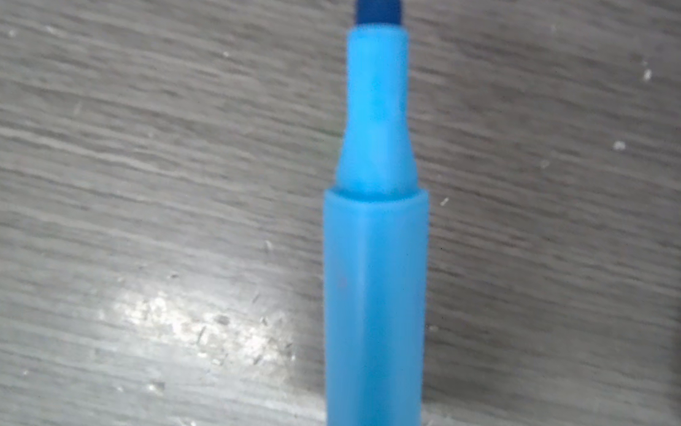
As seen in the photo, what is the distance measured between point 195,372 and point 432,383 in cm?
6.2

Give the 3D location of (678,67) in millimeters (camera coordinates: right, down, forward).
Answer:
(71, -29, 82)

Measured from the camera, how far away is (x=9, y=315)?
11.3 centimetres

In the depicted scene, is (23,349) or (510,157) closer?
(510,157)

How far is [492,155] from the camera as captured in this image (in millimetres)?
90

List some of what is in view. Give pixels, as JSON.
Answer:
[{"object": "uncapped blue pen", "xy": [375, 292]}]

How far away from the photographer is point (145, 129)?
0.097 m

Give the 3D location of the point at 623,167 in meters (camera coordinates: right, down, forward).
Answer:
(0.063, -0.009, 0.087)

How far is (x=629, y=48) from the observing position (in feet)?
0.269

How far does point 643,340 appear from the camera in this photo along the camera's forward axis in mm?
96

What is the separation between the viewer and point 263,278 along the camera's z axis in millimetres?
103

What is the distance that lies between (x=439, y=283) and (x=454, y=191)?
0.021m

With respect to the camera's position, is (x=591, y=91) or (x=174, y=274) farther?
(x=174, y=274)

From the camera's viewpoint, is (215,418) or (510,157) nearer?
(510,157)

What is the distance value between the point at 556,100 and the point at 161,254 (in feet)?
0.319

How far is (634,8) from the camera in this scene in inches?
3.17

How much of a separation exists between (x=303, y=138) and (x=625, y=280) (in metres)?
0.082

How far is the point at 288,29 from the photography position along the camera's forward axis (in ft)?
0.292
